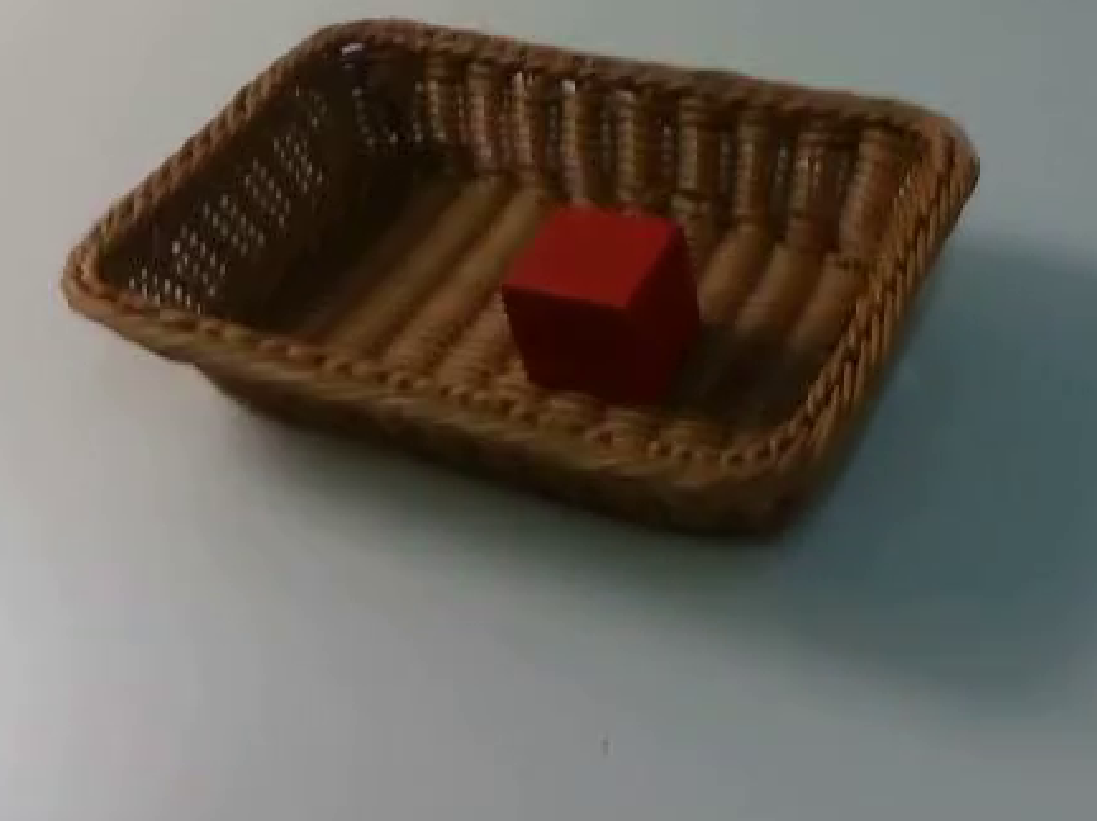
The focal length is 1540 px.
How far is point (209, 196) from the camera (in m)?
0.59
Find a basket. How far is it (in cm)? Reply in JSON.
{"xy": [469, 416], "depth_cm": 48.9}
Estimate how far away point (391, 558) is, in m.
0.53
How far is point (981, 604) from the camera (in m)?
0.49
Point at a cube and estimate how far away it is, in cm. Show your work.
Pixel: (599, 292)
Edge pixels: (582, 394), (619, 210)
Size in pixels = sqrt((619 - 582)^2 + (394 - 210)^2) = 188 px
Real size: about 6.8 cm
Depth = focal length * real size / size in pixels = 1540 * 6.8 / 188 = 55.7 cm
